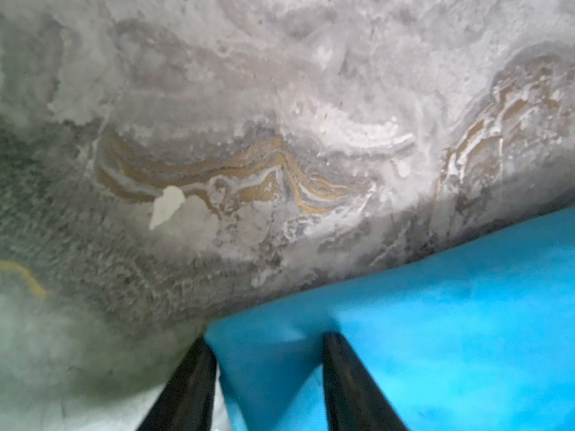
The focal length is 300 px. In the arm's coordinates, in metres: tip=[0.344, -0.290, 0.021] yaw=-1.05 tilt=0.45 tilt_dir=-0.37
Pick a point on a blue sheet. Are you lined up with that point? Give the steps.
Blue sheet: at (531, 331)
Going straight down, the gripper lands at: (269, 345)
Gap right in the picture ≈ 0.106 m
Gap up in the picture ≈ -0.012 m (measured parallel to the ground, though from here the point appears above the landing spot)
Picture right, in the arm's axes = (cos(yaw), sin(yaw)) = (cos(-1.05), sin(-1.05)) = (0.498, -0.867)
Picture up, in the arm's axes = (-sin(yaw), cos(yaw)) = (0.867, 0.498)
Move = gap right · picture right + gap up · picture up = 0.106 · (0.498, -0.867) + (-0.012) · (0.867, 0.498) = (0.042, -0.098) m
Target = tip + move = (0.344, -0.290) + (0.042, -0.098) = (0.386, -0.388) m
Length of the move = √(0.042² + (-0.098)²) = 0.107 m
Lined up (within 0.02 m)? 0.107 ≥ 0.02, so no
